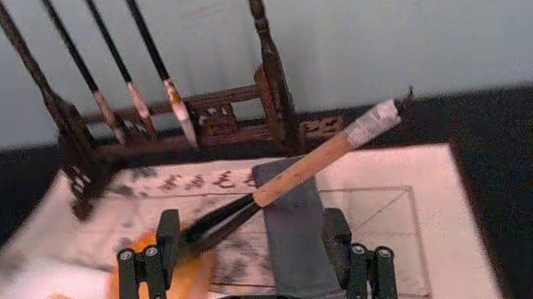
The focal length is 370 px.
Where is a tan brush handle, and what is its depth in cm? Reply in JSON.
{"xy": [381, 118], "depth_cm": 20.9}
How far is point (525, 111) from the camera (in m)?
0.354
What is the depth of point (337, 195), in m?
0.336
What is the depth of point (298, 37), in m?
0.425
